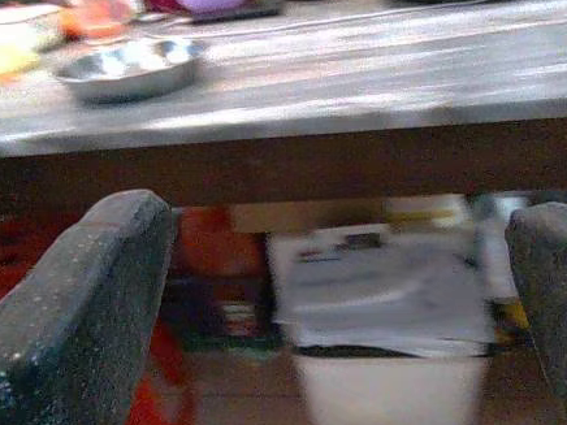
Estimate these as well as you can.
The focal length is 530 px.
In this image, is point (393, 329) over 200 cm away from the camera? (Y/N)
N.
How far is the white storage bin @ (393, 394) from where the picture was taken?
91 cm.
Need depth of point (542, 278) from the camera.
9 cm.
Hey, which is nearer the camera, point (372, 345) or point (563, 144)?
Point (563, 144).
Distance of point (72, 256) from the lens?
7 cm.
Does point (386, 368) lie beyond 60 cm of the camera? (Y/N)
Y.
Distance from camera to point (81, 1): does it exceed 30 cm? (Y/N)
Y.
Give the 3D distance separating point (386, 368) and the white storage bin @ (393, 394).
7 cm.
